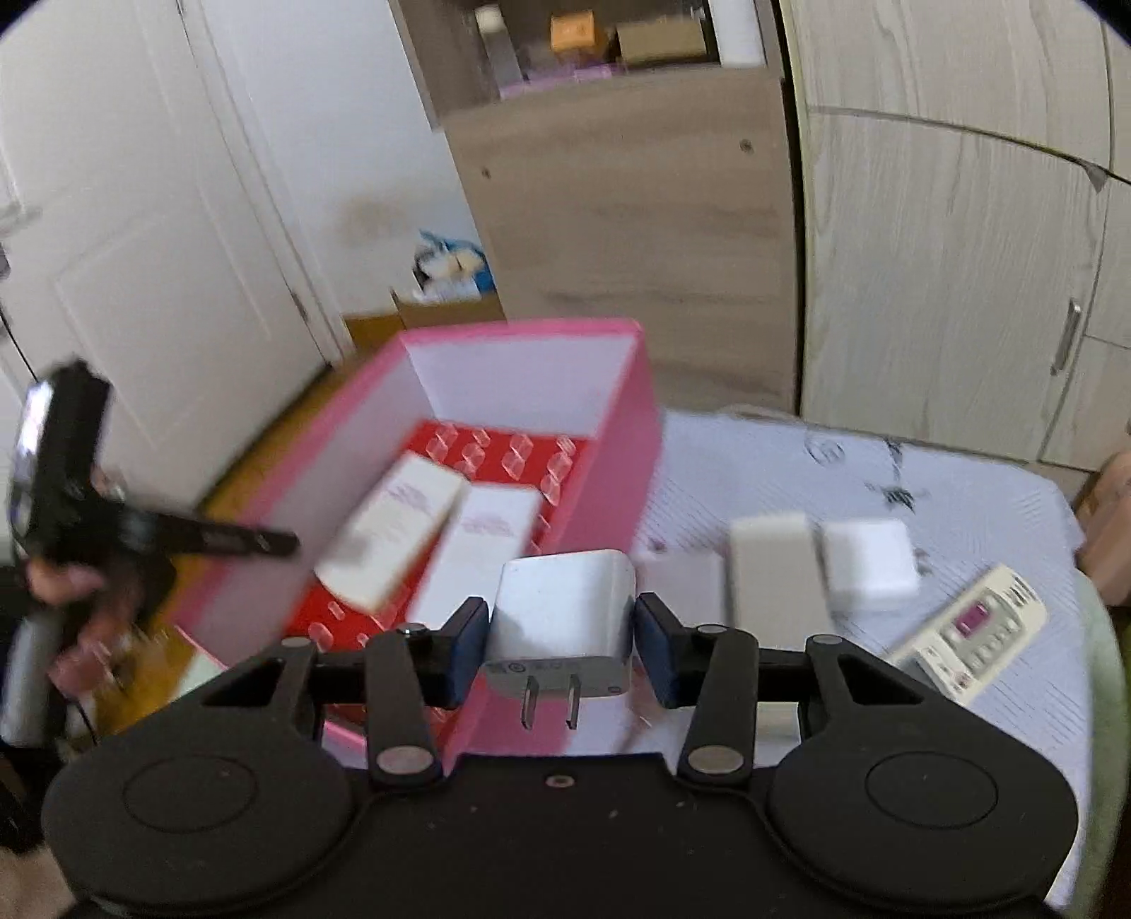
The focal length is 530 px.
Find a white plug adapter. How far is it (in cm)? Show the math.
Position in the image: (559, 636)
Opposite edges: (488, 634), (631, 643)
Size in the image = √((631 − 488)² + (643 − 634)²) = 143 px
Actual size ≈ 3.5 cm
Depth = focal length × actual size ÷ size in the image = 530 × 3.5 ÷ 143 = 13.0 cm
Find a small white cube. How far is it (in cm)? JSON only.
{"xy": [869, 556], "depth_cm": 25.7}
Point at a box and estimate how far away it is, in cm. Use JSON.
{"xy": [579, 377], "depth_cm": 37.8}
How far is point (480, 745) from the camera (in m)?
0.173
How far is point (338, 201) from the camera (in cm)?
118.6
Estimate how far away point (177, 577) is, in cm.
100.4
